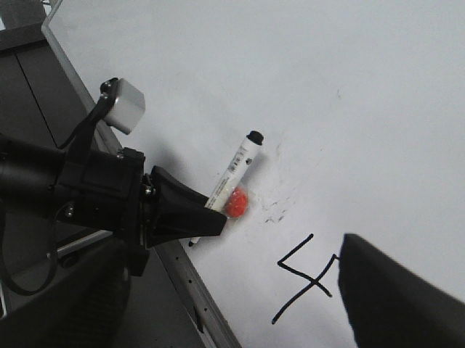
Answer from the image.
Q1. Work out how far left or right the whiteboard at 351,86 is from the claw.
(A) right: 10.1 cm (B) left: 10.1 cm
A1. (A) right: 10.1 cm

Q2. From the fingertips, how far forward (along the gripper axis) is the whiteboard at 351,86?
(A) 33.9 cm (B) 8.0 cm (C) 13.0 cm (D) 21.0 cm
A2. (D) 21.0 cm

